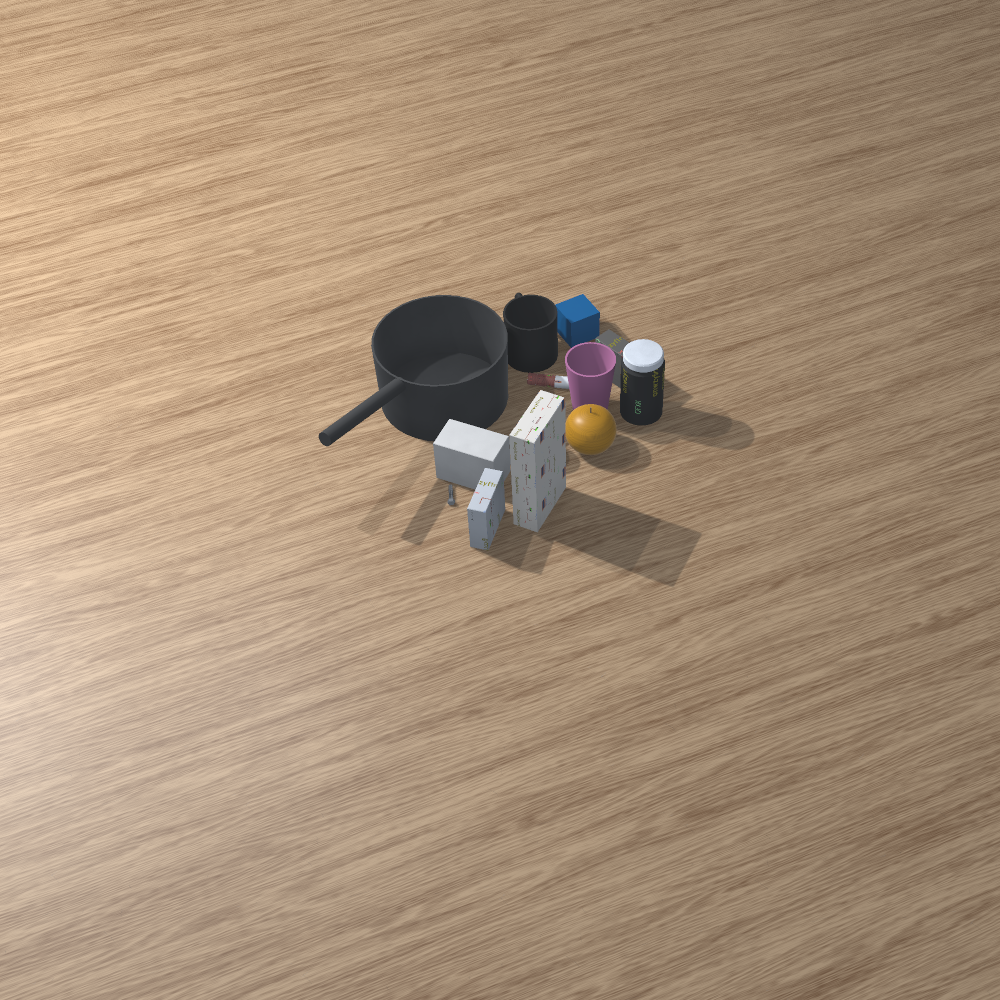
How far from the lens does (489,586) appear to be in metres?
2.067

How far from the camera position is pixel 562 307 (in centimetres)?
237.0

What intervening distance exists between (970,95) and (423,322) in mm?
1183

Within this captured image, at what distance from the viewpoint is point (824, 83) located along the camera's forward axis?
9.339 ft

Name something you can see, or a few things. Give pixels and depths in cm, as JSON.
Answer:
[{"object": "box", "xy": [486, 509], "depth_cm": 205.4}, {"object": "pot", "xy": [435, 357], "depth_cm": 237.4}]

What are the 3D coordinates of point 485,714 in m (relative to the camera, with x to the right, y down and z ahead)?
(-0.018, 0.270, 1.928)

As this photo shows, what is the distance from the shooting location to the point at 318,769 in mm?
1883

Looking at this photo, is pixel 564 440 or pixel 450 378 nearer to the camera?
pixel 564 440

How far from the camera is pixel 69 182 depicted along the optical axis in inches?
107.47

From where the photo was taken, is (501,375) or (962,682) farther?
(501,375)

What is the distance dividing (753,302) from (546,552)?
24.19 inches

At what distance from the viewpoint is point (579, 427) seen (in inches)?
85.81

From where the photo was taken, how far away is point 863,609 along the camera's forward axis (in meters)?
2.016

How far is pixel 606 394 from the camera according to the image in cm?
223.8

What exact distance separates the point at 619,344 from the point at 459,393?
0.267m

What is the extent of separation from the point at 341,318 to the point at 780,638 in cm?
90.5

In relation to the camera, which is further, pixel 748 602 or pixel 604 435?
pixel 604 435

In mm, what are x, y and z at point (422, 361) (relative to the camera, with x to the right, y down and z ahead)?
(-120, -215, 2369)
